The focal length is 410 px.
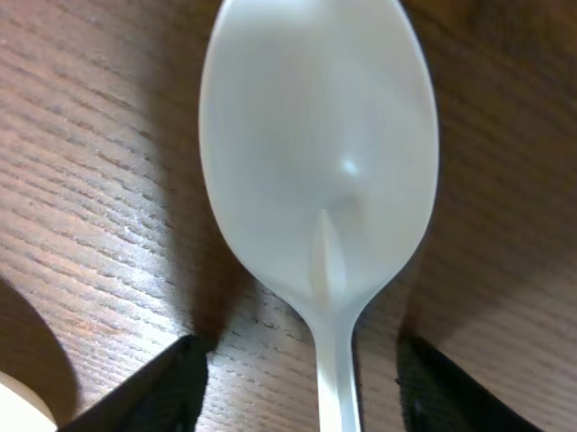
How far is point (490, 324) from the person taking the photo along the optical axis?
0.09 m

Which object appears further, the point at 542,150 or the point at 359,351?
the point at 359,351

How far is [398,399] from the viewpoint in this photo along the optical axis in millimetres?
104

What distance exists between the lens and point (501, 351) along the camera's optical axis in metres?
0.10

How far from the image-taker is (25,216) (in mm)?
84

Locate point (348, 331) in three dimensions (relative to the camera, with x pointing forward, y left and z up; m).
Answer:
(0.088, -0.013, -0.025)

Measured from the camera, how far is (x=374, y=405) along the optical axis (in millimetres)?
105

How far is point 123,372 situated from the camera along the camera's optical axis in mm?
104

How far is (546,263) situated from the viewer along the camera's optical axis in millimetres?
84

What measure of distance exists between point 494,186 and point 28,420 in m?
0.12

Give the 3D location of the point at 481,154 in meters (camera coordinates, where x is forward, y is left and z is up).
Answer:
(0.074, -0.036, 0.011)

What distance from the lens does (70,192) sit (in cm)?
8.1

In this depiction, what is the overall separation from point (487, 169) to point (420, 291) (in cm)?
3.0

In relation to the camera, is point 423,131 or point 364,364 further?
point 364,364

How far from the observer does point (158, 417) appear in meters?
0.07

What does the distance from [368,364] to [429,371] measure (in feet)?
0.09

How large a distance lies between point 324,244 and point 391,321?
0.03 metres

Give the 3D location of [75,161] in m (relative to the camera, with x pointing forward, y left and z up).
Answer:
(0.078, 0.041, 0.011)

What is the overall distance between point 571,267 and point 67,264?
10.8 cm

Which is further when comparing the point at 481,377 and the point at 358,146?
the point at 481,377

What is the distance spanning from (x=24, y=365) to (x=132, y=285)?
1.64 inches
